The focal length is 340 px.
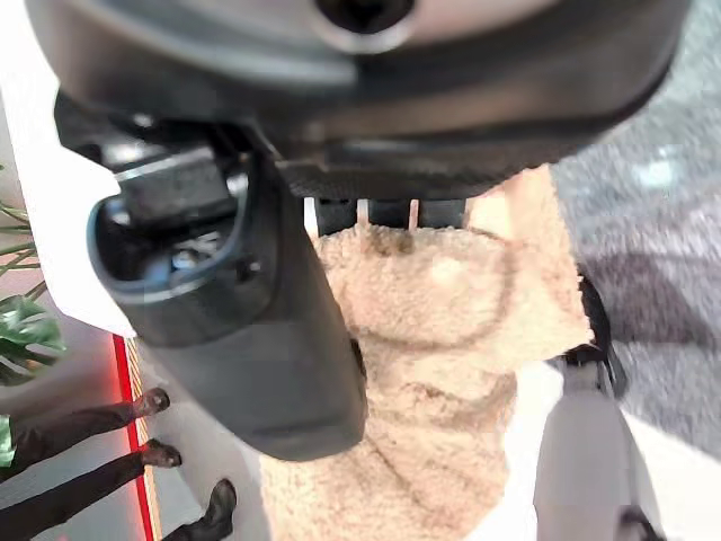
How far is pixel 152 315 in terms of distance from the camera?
2.55 inches

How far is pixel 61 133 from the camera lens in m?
0.065

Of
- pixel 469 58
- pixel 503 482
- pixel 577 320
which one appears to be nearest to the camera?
pixel 469 58

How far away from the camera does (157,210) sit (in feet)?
0.222

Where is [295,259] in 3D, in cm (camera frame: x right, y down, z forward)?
(-1.6, -0.5, 8.2)

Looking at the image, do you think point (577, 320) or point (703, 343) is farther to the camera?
point (703, 343)

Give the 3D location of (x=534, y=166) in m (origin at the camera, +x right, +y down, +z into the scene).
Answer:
(0.034, -0.022, 0.066)

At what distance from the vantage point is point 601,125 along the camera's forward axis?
0.177 ft

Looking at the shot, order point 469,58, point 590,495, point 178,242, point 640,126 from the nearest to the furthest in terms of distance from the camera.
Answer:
1. point 469,58
2. point 178,242
3. point 590,495
4. point 640,126

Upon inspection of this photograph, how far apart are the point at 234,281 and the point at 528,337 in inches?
3.60

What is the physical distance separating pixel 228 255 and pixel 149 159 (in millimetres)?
23

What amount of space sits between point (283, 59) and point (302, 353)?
6.5cm

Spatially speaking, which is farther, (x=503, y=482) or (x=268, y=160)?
(x=503, y=482)

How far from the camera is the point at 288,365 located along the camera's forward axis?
3.42 inches

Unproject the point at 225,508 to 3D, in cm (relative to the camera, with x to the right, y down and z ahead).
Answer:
(-45.9, 78.4, 116.2)

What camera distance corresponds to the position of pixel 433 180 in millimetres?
81

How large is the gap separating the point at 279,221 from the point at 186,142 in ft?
0.075

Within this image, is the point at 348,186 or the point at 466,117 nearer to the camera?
the point at 466,117

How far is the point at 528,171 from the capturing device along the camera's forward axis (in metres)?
0.108

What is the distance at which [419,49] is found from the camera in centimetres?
4.5

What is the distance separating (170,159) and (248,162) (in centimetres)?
1.4

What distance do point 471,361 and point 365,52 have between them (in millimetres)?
103

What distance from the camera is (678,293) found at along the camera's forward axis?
43.8 cm
